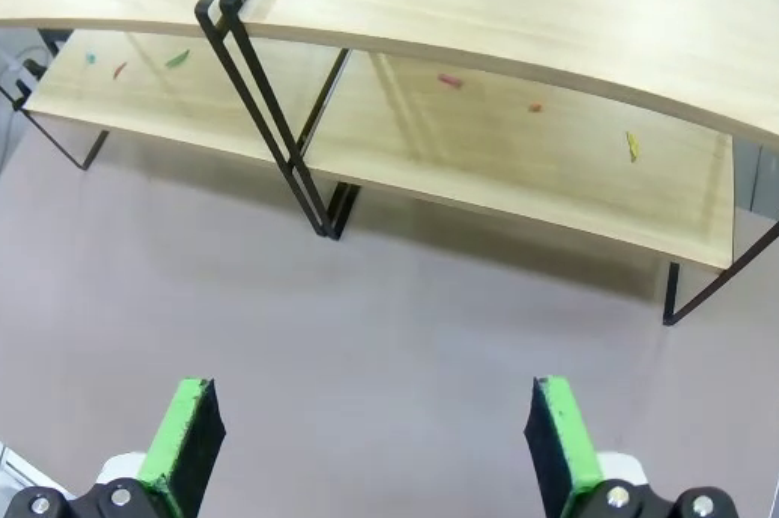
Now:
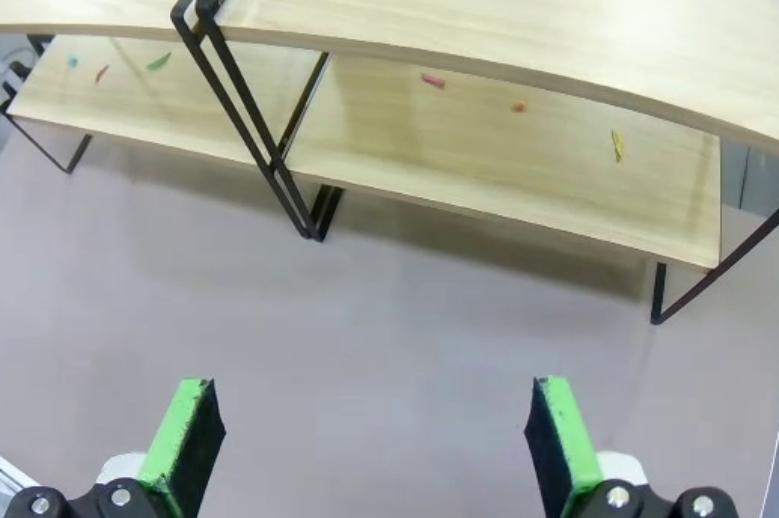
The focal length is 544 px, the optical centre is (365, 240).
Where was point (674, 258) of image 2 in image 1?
[686, 257]
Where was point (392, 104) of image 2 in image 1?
[410, 103]
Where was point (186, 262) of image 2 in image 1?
[201, 259]
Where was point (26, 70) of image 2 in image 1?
[40, 68]
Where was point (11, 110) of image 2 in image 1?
[28, 106]
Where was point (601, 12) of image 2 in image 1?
[619, 13]
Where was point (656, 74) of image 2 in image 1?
[672, 74]
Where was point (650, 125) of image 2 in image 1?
[664, 127]
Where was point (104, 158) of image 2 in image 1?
[120, 155]
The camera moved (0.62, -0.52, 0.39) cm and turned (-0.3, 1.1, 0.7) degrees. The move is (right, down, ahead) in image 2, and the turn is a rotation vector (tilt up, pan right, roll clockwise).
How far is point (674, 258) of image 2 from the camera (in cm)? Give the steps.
Same point in image 1: (686, 257)
Lens distortion: too large to triangulate
Depth by eye ~ 40.2 cm
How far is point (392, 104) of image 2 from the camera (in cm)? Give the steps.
Same point in image 1: (410, 103)
Lens distortion: small
Without the rotation = (410, 103) rotated by (0.3, -1.1, -0.7) degrees = (398, 100)
Disparity in x = 398 - 392 = 6 px, too small to triangulate
Depth by eye ~ 49.7 cm
